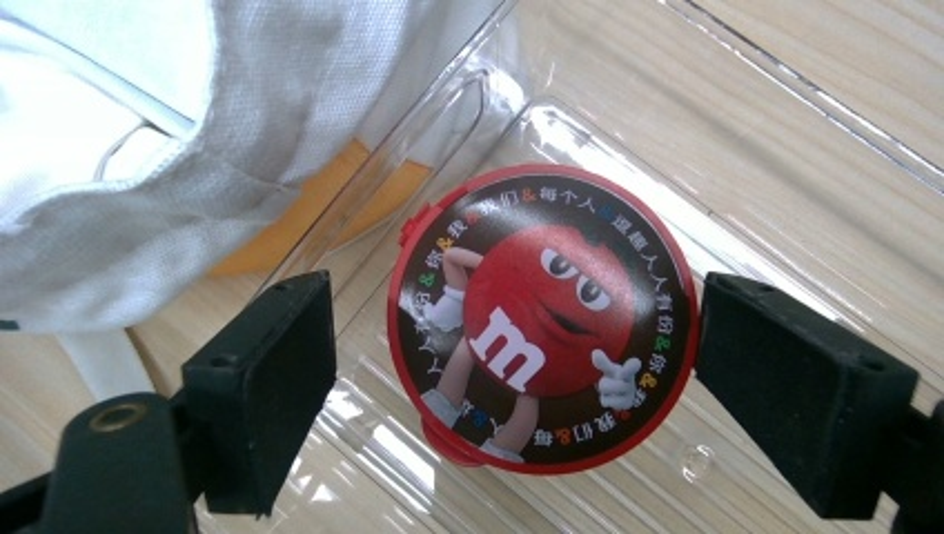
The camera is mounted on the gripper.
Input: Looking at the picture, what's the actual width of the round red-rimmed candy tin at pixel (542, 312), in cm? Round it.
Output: ~6 cm
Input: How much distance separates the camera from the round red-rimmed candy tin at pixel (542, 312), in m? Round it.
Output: ~0.10 m
